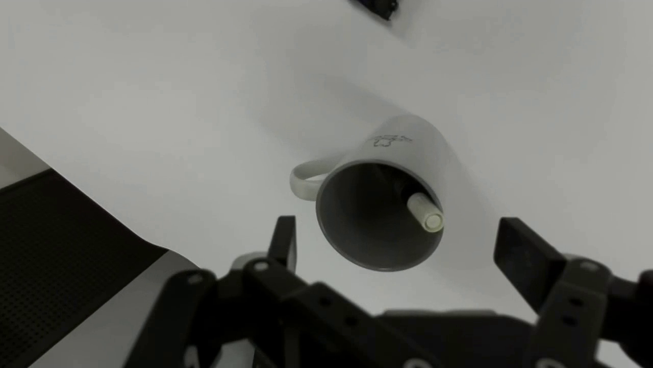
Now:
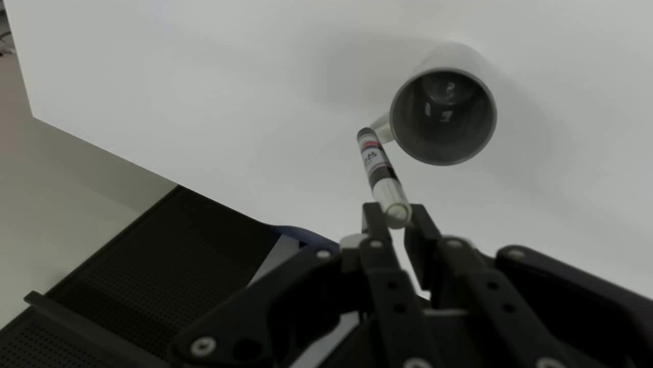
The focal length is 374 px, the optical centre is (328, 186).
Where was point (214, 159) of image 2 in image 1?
[98, 156]
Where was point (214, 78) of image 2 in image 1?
[111, 69]
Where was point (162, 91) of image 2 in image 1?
[50, 63]
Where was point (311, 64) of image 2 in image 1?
[223, 92]
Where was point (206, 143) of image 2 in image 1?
[92, 136]
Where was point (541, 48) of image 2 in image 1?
[458, 158]
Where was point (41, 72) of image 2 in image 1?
out of view
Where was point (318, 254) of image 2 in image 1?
on the gripper
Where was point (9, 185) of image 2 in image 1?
out of view
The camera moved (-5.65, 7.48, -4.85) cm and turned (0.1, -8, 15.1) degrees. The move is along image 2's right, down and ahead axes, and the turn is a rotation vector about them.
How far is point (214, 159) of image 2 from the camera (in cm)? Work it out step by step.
Same point in image 1: (98, 156)
Lens distortion: small
Without the rotation = (98, 156) rotated by (-0.1, 8, -15.1) degrees = (164, 209)
Parallax in x = 164 - 214 = -50 px
Pixels from centre = 164 - 328 = -164 px
Depth = (focal length * move right - pixels from centre * move ahead) / parallax = (374 * (-5.65) - (-164) * (-4.85)) / (-50) = (-2113.1 - 795.4) / (-50) = -2908.5 / (-50) = 58.2 cm
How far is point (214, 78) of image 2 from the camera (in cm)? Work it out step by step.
Same point in image 1: (111, 69)
Lens distortion: small
Without the rotation = (111, 69) rotated by (-0.1, 8, -15.1) degrees = (155, 128)
Parallax in x = 155 - 214 = -59 px
Pixels from centre = 155 - 328 = -173 px
Depth = (focal length * move right - pixels from centre * move ahead) / parallax = (374 * (-5.65) - (-173) * (-4.85)) / (-59) = (-2113.1 - 839.05) / (-59) = -2952.15 / (-59) = 50.0 cm
